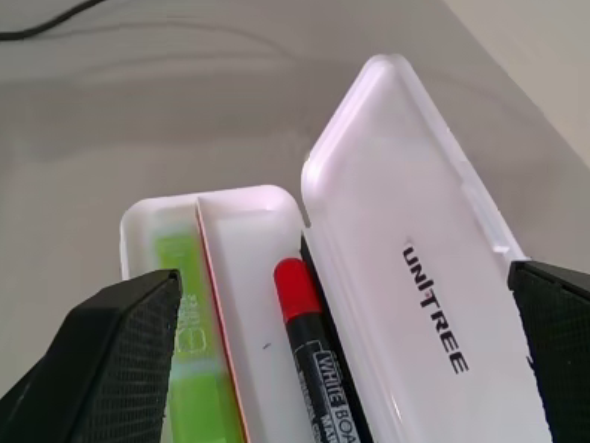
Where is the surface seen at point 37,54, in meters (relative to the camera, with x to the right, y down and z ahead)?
(-0.159, -0.103, 0.364)

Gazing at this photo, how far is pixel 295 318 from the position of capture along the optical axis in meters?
0.257

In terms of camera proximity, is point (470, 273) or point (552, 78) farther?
point (552, 78)

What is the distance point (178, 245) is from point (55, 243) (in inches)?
2.47

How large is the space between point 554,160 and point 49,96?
308 millimetres

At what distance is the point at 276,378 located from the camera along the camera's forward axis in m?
0.256

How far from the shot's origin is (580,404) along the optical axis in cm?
7.8

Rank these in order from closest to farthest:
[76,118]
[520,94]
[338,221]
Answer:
[338,221] → [76,118] → [520,94]

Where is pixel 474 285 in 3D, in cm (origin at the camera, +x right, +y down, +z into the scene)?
(5.9, 2.1, 19.3)

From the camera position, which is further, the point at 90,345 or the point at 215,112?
the point at 215,112

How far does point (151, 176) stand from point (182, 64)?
95mm

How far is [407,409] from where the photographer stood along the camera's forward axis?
0.730 feet

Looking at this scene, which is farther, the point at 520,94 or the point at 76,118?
the point at 520,94

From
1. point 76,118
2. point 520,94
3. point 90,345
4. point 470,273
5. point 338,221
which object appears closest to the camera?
point 90,345

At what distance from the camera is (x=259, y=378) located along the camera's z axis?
25.5cm

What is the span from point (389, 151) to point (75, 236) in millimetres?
160

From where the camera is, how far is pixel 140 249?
0.912ft

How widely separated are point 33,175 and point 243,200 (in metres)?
0.112

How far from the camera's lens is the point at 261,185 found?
299 millimetres

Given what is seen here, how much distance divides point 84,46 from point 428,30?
0.244 metres

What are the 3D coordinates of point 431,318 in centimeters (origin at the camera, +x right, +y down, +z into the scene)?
(5.0, 3.5, 21.3)

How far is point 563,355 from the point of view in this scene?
8.4cm

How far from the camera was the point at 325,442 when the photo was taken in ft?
0.739
